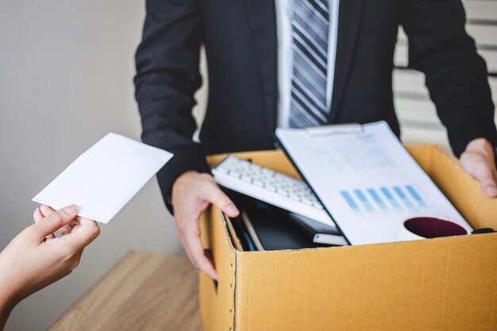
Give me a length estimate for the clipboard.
approx. 0.330 m
